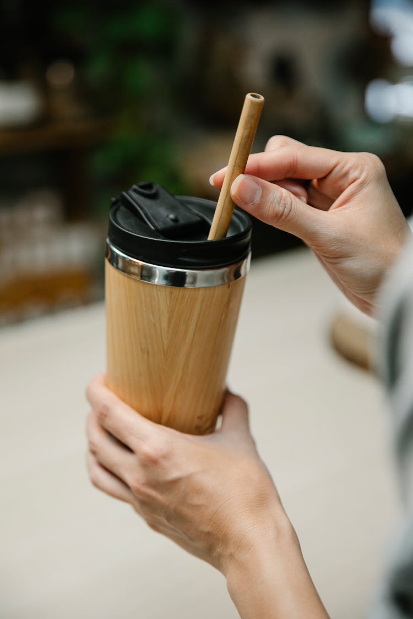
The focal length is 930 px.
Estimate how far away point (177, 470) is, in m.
0.595
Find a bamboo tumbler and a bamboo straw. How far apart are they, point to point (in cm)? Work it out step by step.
Bamboo tumbler: pixel (172, 306), depth: about 56.7 cm
Bamboo straw: pixel (237, 163), depth: about 57.2 cm
Offset across the image: about 9.6 cm
Depth offset = 57.2 - 56.7 = 0.5 cm
Distance = sqrt(offset across the image^2 + depth offset^2) = sqrt(9.6^2 + 0.5^2) = 9.6 cm
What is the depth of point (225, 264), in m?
0.567
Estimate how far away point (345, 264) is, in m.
0.654
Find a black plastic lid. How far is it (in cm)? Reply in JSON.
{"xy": [174, 229], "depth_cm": 58.2}
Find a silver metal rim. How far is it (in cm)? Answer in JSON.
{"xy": [175, 273], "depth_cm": 55.6}
